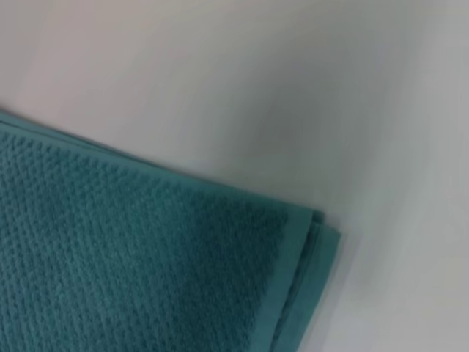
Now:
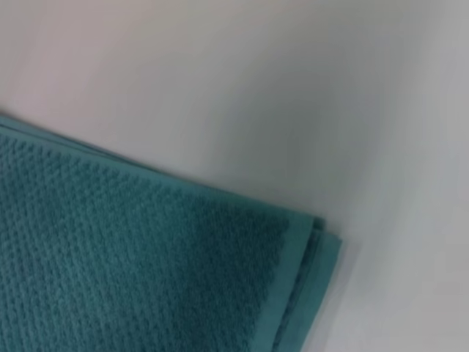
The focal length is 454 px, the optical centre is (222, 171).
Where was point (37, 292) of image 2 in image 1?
[37, 288]
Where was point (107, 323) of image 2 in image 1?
[107, 318]
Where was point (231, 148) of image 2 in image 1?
[229, 142]
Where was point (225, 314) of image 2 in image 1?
[225, 308]
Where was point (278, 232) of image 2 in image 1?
[277, 225]
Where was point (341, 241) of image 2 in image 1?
[340, 234]
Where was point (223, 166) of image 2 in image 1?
[222, 160]
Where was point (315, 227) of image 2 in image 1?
[314, 220]
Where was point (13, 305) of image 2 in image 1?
[14, 301]
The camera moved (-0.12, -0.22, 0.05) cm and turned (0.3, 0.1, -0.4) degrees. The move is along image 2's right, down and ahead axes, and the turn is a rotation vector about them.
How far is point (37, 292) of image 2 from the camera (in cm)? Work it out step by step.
Same point in image 1: (37, 288)
Lens distortion: small
With the camera's turn undone = (37, 288) rotated by (-0.3, -0.1, 0.4) degrees = (35, 289)
Parallax in y = 289 - 292 = -3 px, too small to triangulate
Estimated depth ≈ 31.1 cm
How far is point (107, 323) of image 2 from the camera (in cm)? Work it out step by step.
Same point in image 1: (107, 318)
Lens distortion: small
With the camera's turn undone = (107, 318) rotated by (-0.3, -0.1, 0.4) degrees = (105, 320)
Parallax in y = 320 - 323 = -3 px, too small to triangulate
Estimated depth ≈ 29.9 cm
